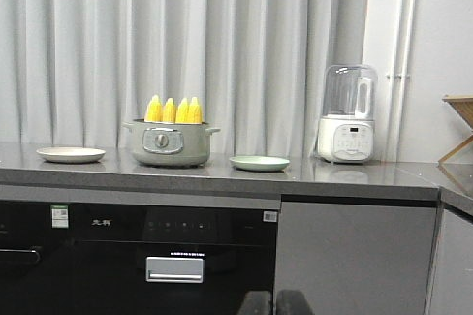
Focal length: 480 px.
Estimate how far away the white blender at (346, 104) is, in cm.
178.0
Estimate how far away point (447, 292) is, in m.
1.329
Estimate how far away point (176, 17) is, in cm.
184.6
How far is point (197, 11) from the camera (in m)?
1.815
